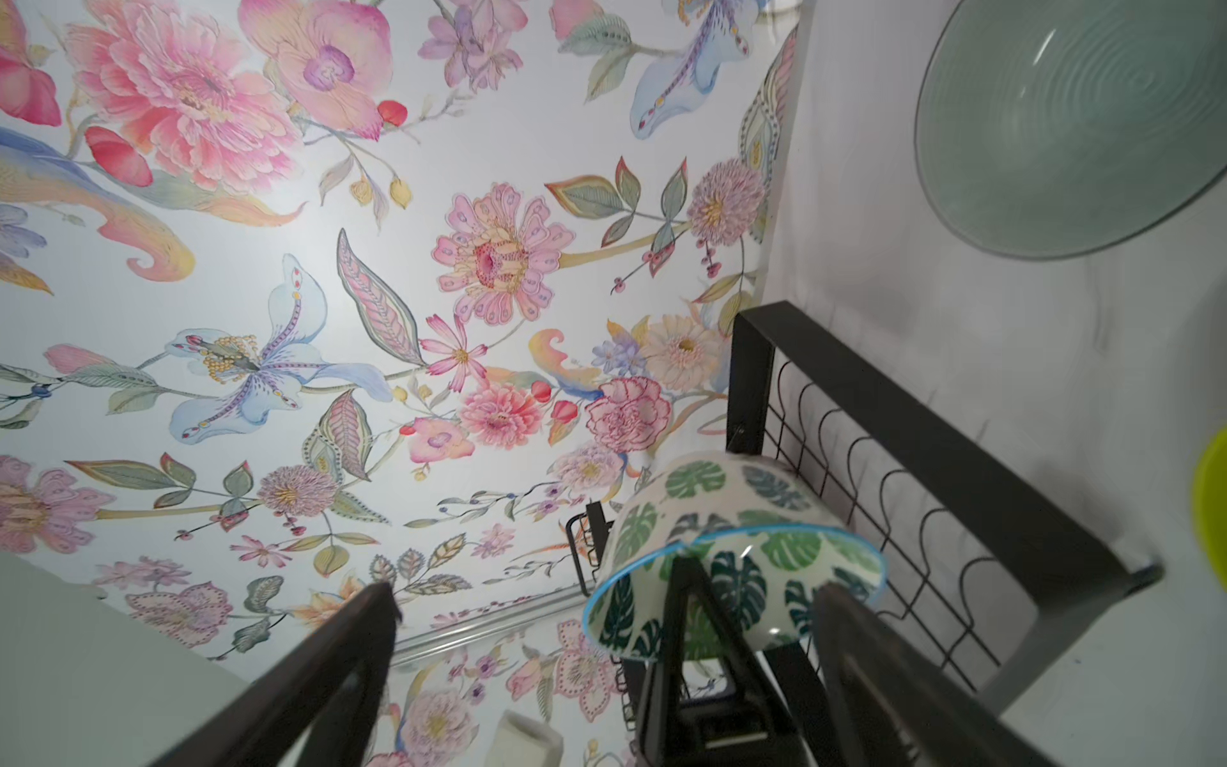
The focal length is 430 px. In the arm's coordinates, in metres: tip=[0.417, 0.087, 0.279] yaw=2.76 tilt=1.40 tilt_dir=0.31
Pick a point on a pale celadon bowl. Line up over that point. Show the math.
Pale celadon bowl: at (1075, 127)
Spot straight below the gripper: right of the picture
Gap right in the picture ≈ -0.118 m
Gap up in the picture ≈ -0.023 m
Picture right, in the arm's axes = (cos(yaw), sin(yaw)) = (cos(2.76), sin(2.76)) = (-0.928, 0.372)
Picture up, in the arm's axes = (-sin(yaw), cos(yaw)) = (-0.372, -0.928)
Move = gap right × picture right + gap up × picture up = -0.118 × (-0.928, 0.372) + (-0.023) × (-0.372, -0.928) = (0.118, -0.023) m
New position = tip + move = (0.417, 0.087) + (0.118, -0.023) = (0.535, 0.064) m
Distance to move = √(0.118² + (-0.023)²) = 0.120 m
Lined up before the move (within 0.02 m)? 0.120 ≥ 0.02, so no
